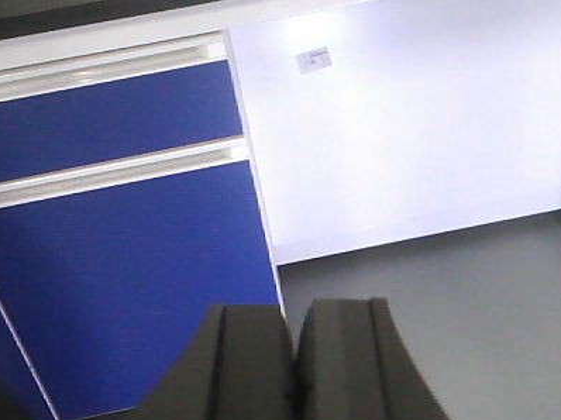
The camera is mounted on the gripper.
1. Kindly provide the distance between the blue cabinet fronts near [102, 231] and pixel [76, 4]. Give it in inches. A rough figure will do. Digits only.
12
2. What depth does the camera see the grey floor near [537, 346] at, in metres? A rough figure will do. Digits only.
1.21
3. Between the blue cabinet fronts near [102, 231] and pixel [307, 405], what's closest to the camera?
pixel [307, 405]
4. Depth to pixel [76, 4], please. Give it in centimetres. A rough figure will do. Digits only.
75
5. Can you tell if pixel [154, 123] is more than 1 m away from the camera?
No.
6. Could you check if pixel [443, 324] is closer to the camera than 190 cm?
Yes.
